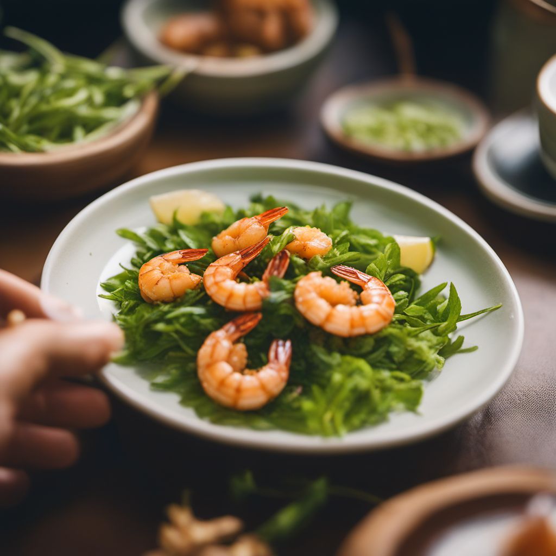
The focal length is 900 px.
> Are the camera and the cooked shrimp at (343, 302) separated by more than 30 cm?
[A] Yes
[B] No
[A]
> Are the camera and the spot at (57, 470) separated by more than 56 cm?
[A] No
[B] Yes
[A]
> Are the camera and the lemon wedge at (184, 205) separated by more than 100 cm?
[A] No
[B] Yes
[A]
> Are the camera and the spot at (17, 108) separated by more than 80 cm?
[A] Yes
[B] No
[B]
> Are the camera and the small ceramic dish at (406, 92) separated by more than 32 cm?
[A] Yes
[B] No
[A]
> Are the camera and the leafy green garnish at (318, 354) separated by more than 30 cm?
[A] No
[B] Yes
[B]
